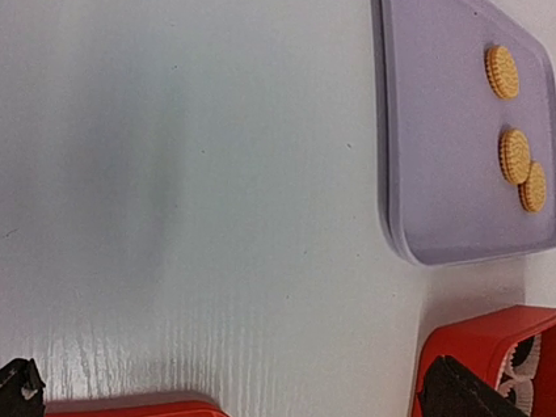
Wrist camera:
### How far should the hand move laterally to line up with the lilac tray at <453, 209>? Give it in cm. Roughly is fine.
right by 16 centimeters

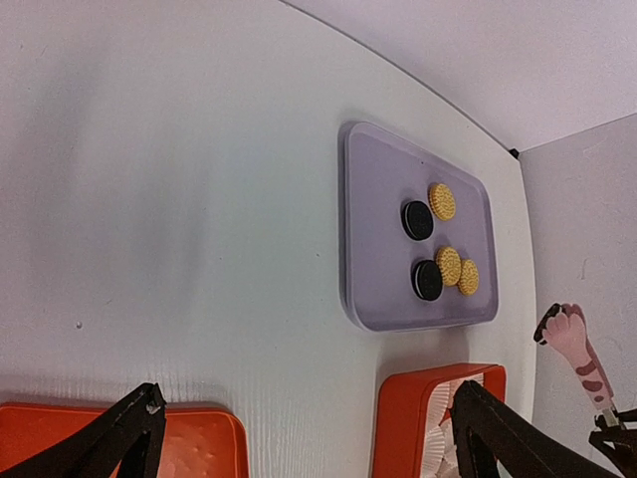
### How far should the hand move laterally to line up with the black cookie at <425, 276>? Give it in cm. Roughly is fine.
right by 13 centimeters

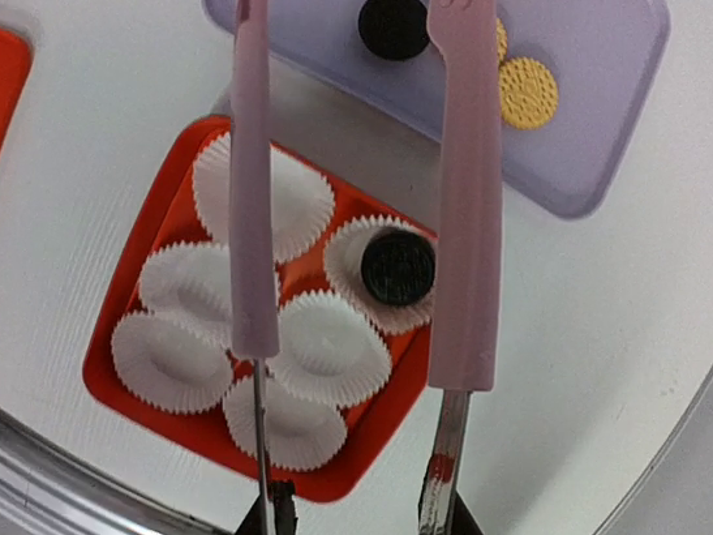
### How far should the hand move laterally to line up with the orange box at <167, 219>? Give it in cm. Roughly is fine.
left by 12 centimeters

